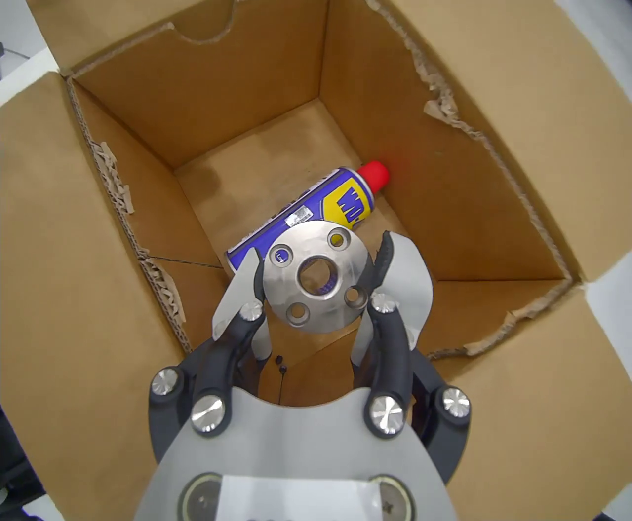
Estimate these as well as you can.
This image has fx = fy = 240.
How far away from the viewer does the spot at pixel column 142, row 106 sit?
It's about 0.199m away.
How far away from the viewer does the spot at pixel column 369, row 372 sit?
It's about 0.078m away.
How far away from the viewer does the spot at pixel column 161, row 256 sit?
It's about 0.156m away.
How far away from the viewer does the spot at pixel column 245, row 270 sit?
It's about 0.106m away.
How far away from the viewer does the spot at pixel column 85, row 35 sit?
It's about 0.138m away.
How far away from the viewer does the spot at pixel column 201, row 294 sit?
It's about 0.186m away.
